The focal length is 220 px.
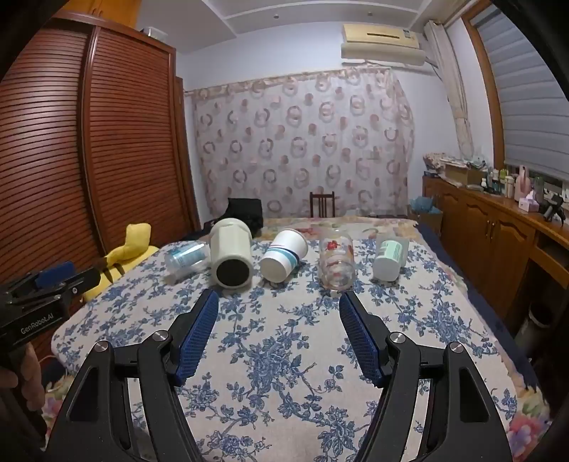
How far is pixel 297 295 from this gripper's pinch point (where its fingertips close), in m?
0.216

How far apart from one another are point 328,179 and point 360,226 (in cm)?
99.3

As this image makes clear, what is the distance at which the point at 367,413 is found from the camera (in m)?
0.140

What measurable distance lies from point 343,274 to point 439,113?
2336 mm

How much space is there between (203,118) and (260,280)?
2225 millimetres

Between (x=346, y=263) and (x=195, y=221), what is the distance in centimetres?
159.3

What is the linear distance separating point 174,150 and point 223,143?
0.801 m

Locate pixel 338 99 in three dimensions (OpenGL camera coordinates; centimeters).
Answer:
(58.4, 135.8, -182.1)

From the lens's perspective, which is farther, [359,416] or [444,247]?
[444,247]

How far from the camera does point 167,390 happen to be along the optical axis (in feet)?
0.157

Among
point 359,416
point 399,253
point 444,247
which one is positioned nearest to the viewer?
point 359,416

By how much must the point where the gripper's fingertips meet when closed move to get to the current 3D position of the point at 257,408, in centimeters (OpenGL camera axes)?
(-2.2, -12.9, -3.3)

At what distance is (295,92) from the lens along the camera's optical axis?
1.838m

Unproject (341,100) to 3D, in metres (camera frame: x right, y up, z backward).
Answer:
(0.613, 1.350, -1.823)

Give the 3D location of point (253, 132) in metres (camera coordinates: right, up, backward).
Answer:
(-0.263, 1.041, -2.016)

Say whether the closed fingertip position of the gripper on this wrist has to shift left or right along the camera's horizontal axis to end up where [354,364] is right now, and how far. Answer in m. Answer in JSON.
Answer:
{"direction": "right", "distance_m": 0.080}

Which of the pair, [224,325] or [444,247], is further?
[444,247]

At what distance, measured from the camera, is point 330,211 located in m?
2.245

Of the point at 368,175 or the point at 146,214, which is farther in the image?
the point at 368,175

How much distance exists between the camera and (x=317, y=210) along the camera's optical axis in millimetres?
2253

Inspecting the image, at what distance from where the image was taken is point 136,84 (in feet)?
2.895

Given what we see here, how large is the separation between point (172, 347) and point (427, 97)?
2617 mm

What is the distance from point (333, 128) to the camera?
193.3 cm

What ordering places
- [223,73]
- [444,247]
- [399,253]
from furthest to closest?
1. [223,73]
2. [444,247]
3. [399,253]

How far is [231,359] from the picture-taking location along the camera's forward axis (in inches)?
8.85

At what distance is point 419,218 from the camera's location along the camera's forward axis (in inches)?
65.79

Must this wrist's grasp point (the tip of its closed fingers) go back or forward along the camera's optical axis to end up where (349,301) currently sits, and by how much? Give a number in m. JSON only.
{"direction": "back", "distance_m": 0.027}
